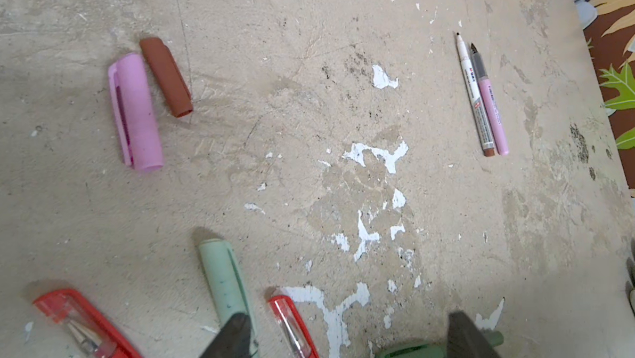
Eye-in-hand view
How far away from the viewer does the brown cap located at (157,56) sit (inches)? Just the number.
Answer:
7.6
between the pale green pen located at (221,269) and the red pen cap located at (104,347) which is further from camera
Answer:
pale green pen
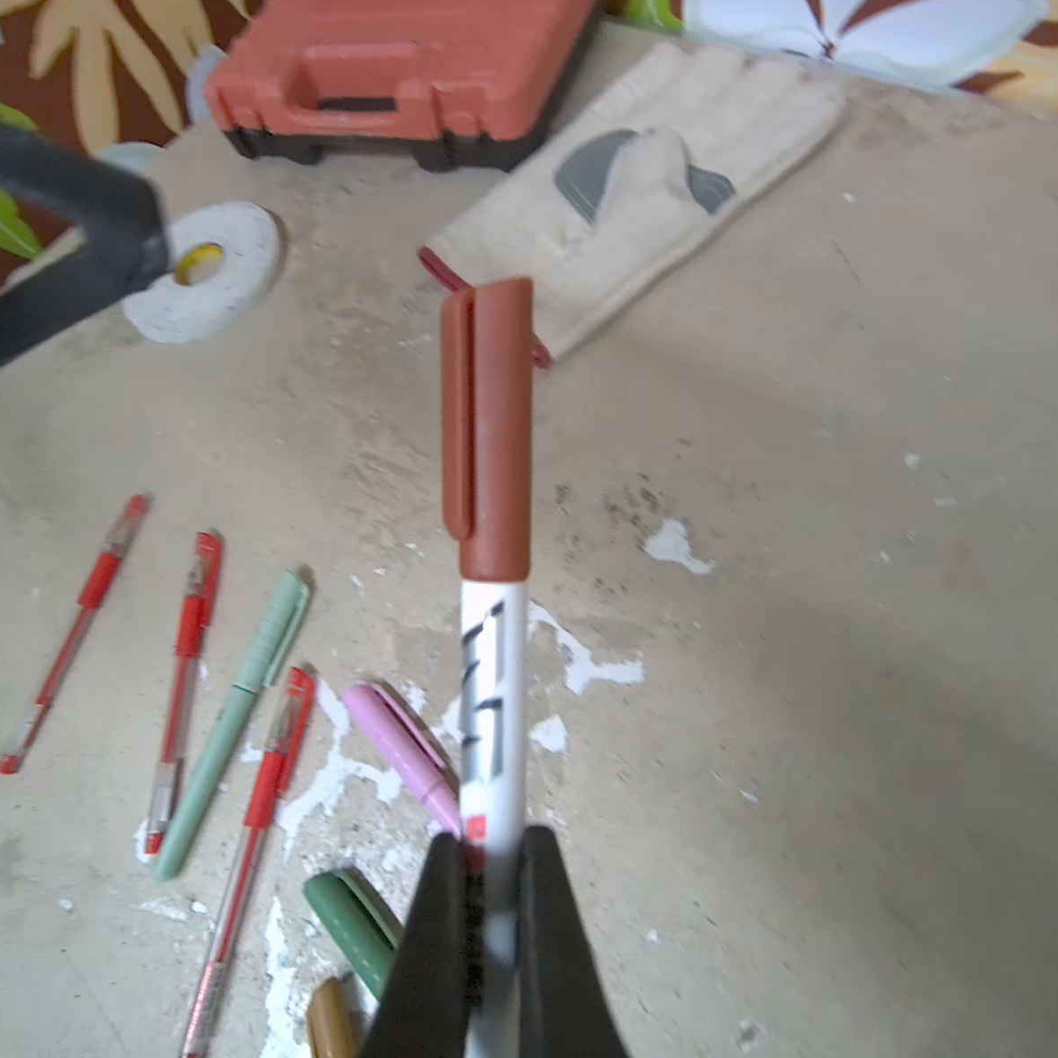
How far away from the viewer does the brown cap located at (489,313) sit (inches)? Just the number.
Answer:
3.3
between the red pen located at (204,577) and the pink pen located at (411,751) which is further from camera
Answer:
red pen
